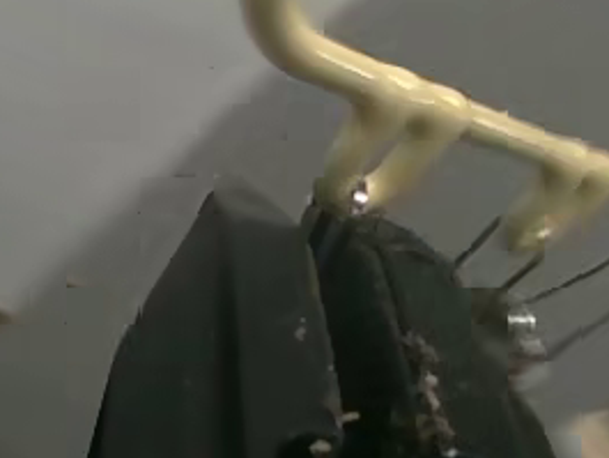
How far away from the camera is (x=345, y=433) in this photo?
7.1 centimetres

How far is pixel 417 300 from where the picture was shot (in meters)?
0.080

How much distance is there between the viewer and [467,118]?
102 mm

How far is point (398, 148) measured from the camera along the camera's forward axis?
10.0 cm

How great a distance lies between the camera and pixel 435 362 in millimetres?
74

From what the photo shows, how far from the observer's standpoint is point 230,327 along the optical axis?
0.071m

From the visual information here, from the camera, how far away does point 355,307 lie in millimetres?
80

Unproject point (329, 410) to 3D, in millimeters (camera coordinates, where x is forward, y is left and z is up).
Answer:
(67, -2, -13)

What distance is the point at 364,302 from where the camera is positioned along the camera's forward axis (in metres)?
0.079

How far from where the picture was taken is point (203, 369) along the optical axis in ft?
0.225

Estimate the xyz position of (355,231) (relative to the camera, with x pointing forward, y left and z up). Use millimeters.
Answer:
(87, -5, 0)
